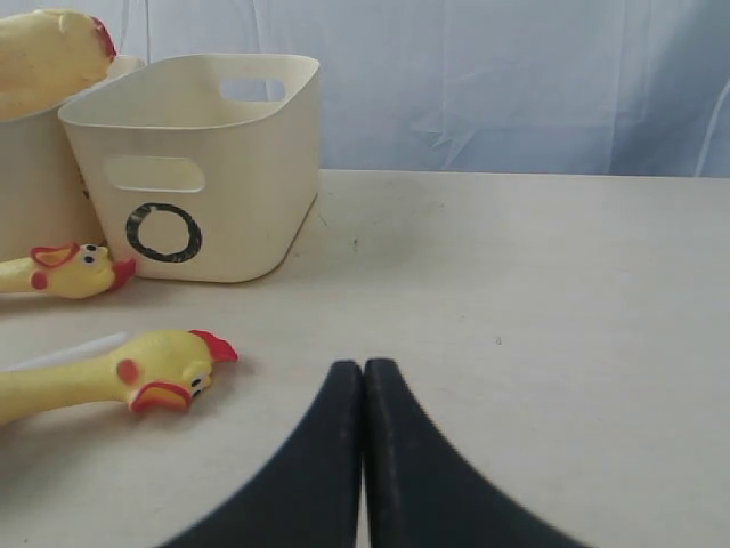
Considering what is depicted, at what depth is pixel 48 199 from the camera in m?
0.470

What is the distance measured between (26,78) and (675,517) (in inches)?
21.53

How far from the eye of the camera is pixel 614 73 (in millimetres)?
705

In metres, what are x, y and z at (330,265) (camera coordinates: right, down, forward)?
(-0.031, 0.014, 0.513)

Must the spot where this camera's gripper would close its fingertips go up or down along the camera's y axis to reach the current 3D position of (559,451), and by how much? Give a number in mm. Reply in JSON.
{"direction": "down", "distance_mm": 87}

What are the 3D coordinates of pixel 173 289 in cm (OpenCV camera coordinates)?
(-16.3, 3.4, 48.5)

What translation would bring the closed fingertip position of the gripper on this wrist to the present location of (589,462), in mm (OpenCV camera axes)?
(130, 90, 206)

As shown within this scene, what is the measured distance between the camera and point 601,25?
68.0cm

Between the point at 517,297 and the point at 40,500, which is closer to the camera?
the point at 40,500

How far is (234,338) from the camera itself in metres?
0.428

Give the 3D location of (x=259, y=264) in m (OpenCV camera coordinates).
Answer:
(-0.090, 0.012, 0.484)

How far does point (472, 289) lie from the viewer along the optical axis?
0.475 metres

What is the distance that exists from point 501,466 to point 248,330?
210mm

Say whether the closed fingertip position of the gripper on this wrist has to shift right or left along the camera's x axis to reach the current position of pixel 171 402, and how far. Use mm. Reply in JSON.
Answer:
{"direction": "left", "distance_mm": 117}

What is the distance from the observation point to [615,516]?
0.978 feet

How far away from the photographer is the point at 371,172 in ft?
2.259

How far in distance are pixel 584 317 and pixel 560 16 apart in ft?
1.373

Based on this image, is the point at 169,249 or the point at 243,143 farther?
the point at 169,249

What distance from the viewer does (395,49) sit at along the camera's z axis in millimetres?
738

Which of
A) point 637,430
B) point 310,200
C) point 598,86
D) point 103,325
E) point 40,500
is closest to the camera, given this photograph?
point 40,500

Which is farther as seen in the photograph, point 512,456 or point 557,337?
point 557,337

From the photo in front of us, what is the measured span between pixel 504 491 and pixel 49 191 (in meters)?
0.413

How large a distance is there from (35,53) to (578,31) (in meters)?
0.584

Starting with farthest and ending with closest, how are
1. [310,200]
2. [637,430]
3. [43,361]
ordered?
1. [310,200]
2. [43,361]
3. [637,430]

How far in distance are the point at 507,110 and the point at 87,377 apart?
606 millimetres

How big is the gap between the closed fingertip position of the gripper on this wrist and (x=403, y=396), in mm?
24

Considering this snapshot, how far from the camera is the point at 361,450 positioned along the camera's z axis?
0.094 metres
